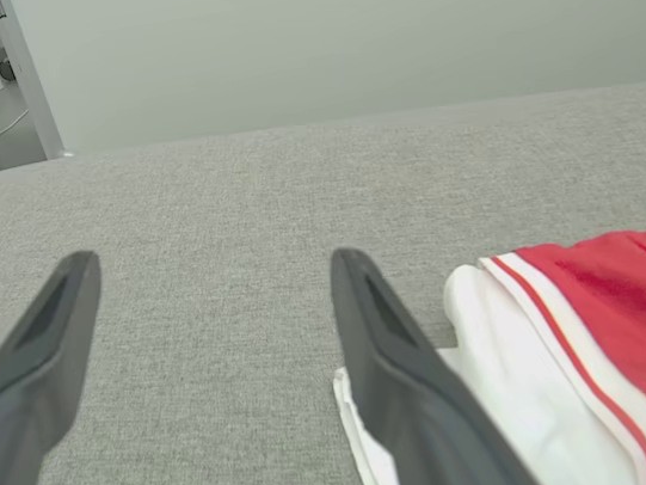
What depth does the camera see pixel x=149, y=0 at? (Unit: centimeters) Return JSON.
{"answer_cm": 59.5}
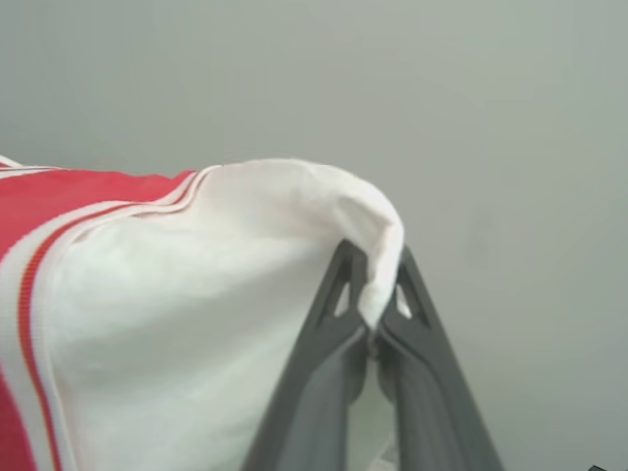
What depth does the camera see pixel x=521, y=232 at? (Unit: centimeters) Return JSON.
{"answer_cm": 50.2}
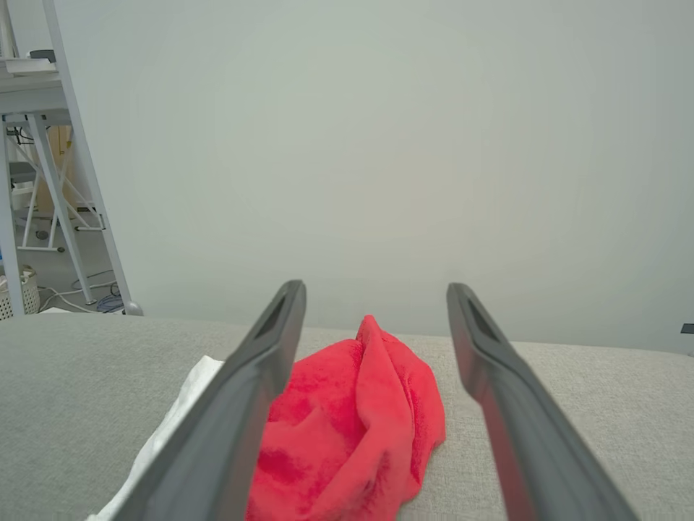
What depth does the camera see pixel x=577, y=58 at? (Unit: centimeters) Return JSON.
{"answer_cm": 47.2}
